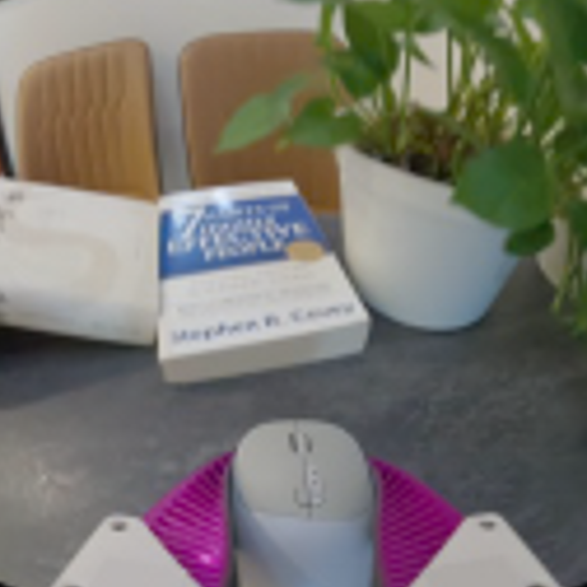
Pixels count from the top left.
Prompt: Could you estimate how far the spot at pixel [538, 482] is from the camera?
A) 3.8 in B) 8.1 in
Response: B

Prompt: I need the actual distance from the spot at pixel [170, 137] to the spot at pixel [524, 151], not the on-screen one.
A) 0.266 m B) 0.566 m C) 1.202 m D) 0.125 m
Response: C

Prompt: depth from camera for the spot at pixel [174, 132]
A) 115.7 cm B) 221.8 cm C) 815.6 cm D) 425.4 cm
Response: A

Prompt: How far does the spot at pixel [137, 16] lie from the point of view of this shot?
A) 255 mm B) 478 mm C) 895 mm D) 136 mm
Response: C

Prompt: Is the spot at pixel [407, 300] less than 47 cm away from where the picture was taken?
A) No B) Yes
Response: B

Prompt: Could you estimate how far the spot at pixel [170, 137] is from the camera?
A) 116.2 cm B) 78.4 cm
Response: A

